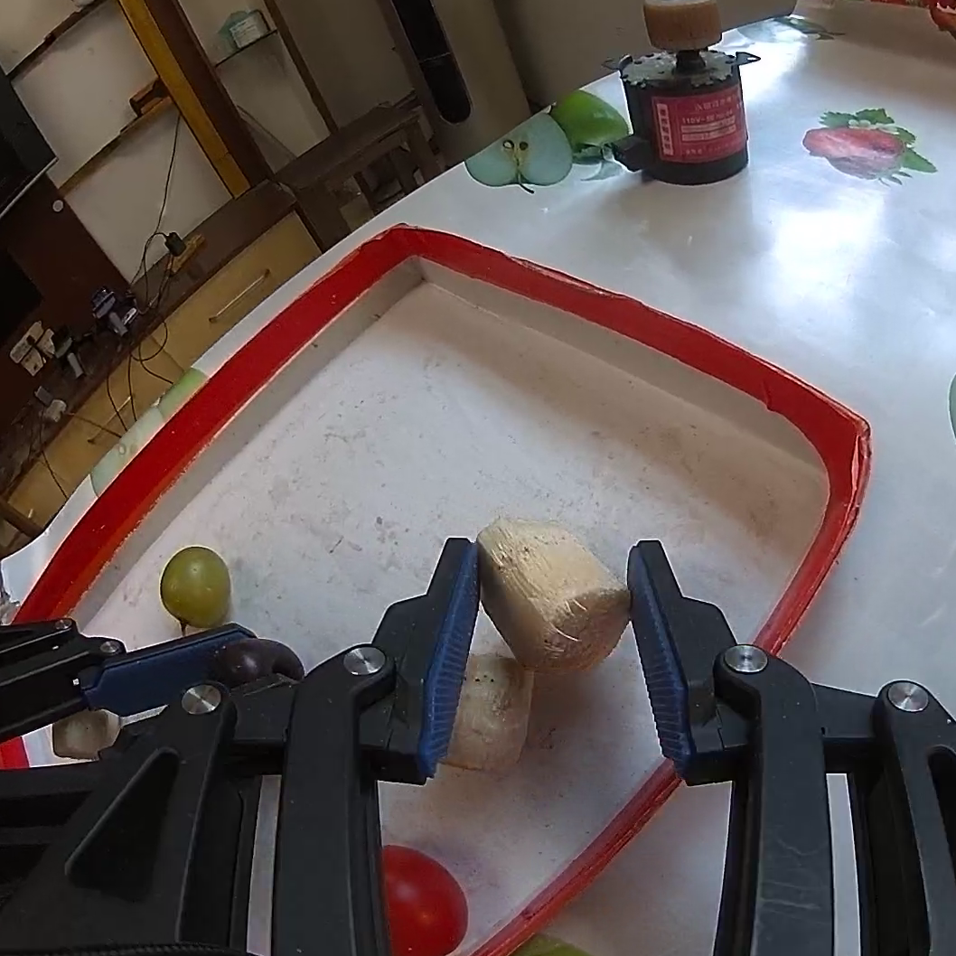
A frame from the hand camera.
Q1. Does the rough beige chunk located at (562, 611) stay within the width that fits between gripper fingers opened to 1 cm?
A1. no

Q2. Answer up or down. In the frame, which way is the rough beige chunk from the tray located at (557, 398)?
A2. down

Q3. If the rough beige chunk were pushed to the tray located at (557, 398), would it move closer to the viewer or farther from the viewer?
A3. farther

